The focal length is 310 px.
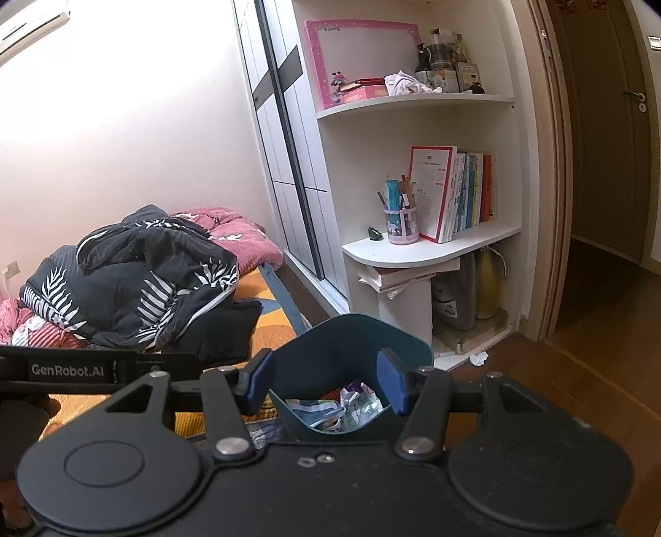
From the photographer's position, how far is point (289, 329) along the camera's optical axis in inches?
26.15

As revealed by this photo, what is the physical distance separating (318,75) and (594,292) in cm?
150.1

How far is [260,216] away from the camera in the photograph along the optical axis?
1.945 meters

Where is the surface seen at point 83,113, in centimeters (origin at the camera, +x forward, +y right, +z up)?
(129.5, -149.7, 97.4)

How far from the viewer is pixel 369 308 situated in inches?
42.29

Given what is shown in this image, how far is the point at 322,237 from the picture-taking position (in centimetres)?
135.3

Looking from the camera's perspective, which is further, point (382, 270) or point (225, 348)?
point (382, 270)

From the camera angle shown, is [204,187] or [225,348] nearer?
[225,348]

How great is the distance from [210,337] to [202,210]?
1263 millimetres

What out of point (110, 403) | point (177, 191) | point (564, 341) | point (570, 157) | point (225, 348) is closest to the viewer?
point (110, 403)

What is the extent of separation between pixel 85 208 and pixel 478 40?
84.42 inches

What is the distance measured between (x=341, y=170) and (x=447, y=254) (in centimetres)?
39.1

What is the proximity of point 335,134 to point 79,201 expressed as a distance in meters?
1.660

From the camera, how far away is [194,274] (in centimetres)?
76.1

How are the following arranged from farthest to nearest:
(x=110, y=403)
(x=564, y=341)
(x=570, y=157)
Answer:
(x=564, y=341) → (x=570, y=157) → (x=110, y=403)

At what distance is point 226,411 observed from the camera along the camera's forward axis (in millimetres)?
68

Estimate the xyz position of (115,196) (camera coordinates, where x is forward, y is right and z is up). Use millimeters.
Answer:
(1546, -1295, 450)

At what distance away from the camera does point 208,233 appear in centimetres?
97.4

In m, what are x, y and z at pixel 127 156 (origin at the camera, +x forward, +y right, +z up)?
(1.507, -1.205, 0.685)

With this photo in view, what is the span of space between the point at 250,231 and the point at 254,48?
978 millimetres

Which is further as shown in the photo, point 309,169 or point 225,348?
point 309,169

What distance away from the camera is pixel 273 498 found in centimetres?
4.1

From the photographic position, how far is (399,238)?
0.897 meters
